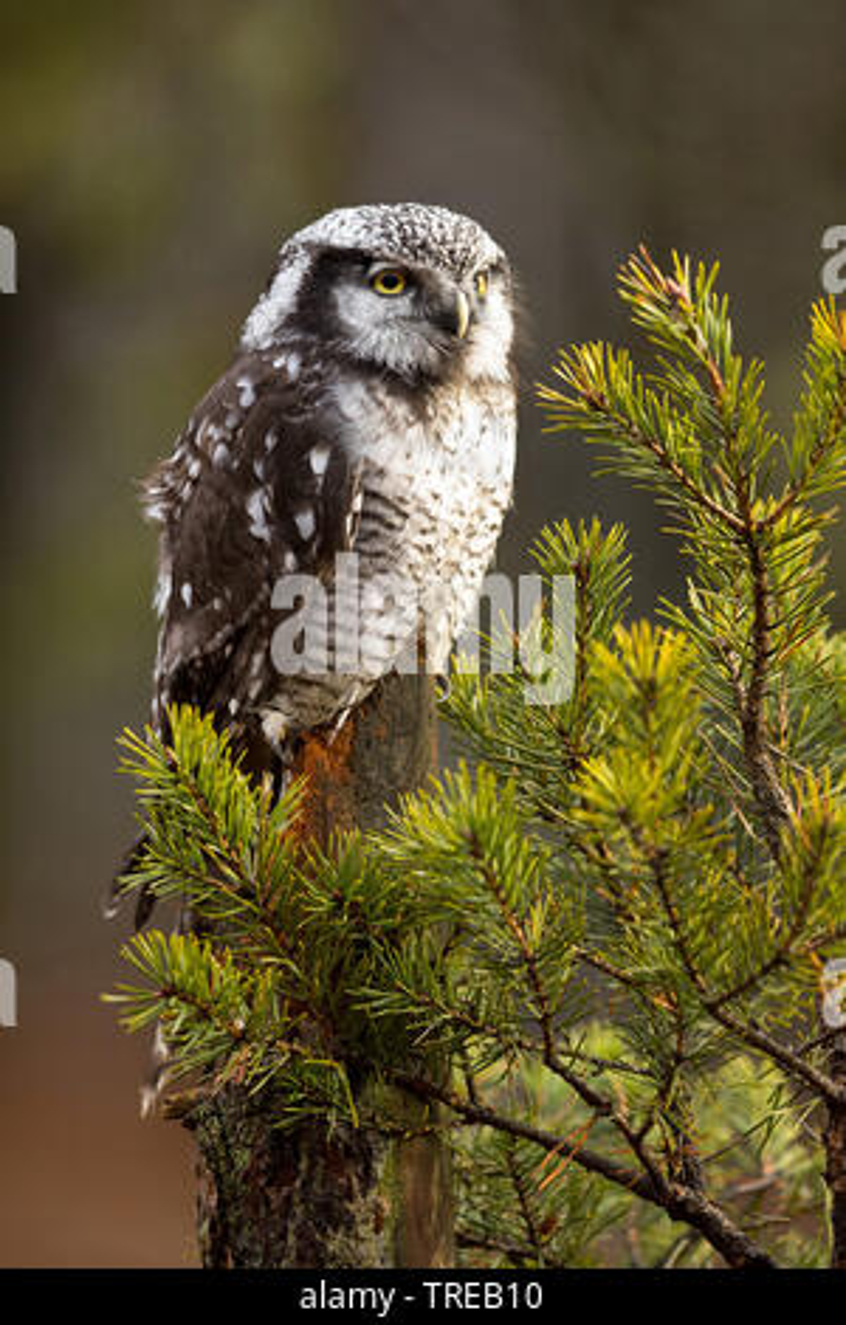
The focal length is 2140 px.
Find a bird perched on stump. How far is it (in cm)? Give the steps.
Position in the image: (339, 475)
Endpoints: (142, 909), (441, 210)
Size in pixels = √((441 − 142)² + (909 − 210)²) = 760 px
True size ≈ 32.0 cm
Depth = focal length × true size ÷ size in pixels = 2140 × 32.0 ÷ 760 = 90.1 cm
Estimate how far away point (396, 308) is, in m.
0.895
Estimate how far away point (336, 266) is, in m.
0.910
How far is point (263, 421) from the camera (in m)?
0.906
